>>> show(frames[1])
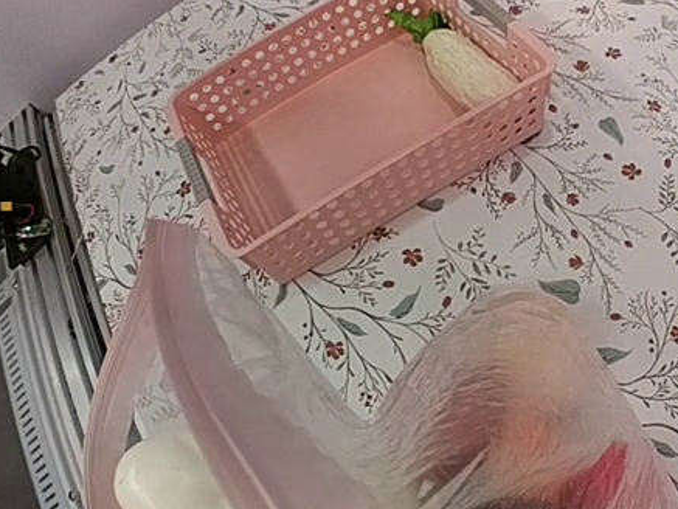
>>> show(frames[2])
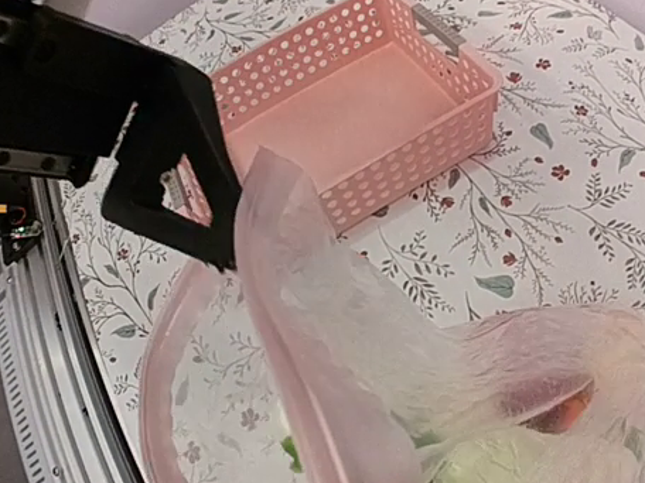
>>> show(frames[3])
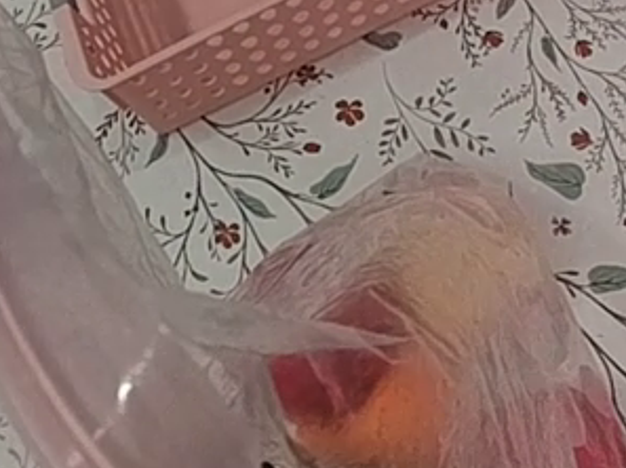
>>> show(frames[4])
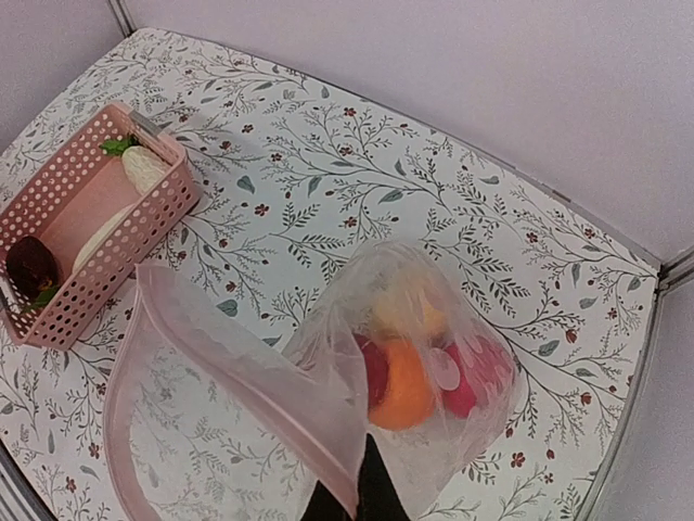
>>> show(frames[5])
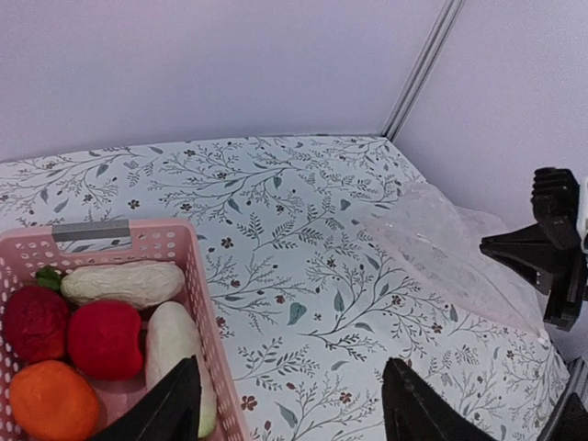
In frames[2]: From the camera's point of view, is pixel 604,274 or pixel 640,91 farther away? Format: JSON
{"estimate": "pixel 640,91"}
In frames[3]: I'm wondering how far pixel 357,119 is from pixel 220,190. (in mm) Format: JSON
{"estimate_mm": 86}
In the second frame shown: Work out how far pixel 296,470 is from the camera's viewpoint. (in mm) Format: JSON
{"estimate_mm": 356}
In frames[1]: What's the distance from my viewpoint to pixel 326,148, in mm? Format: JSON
{"estimate_mm": 489}
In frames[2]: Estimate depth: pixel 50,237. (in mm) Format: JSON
{"estimate_mm": 566}
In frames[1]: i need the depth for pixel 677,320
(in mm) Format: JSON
{"estimate_mm": 333}
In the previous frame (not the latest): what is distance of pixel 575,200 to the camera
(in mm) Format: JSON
{"estimate_mm": 446}
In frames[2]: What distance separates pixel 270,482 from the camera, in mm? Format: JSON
{"estimate_mm": 357}
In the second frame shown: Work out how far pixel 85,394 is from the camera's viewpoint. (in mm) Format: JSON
{"estimate_mm": 445}
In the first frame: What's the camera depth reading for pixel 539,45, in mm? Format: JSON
{"estimate_mm": 370}
